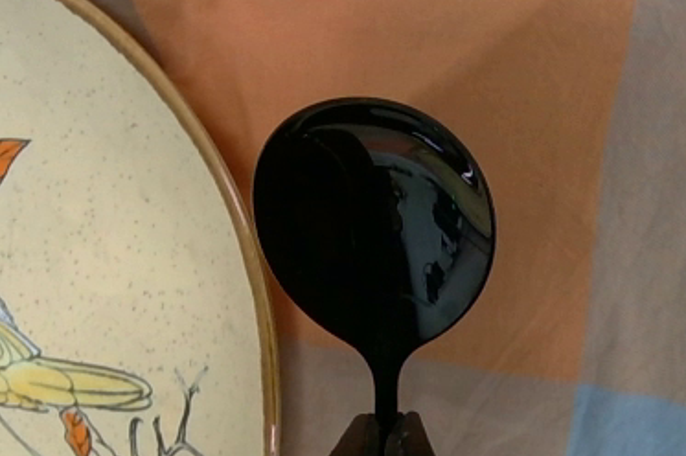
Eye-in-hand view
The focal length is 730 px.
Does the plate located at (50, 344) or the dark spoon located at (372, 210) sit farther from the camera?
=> That would be the plate.
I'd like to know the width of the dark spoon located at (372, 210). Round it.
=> 4 cm, roughly.
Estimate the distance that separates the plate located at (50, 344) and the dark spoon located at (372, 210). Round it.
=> Estimated: 12 cm.
